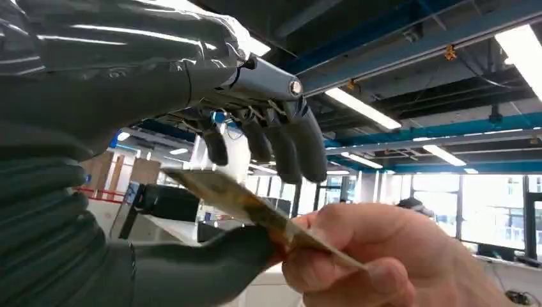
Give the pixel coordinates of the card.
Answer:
[255, 207]

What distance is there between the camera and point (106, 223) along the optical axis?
53.57 inches
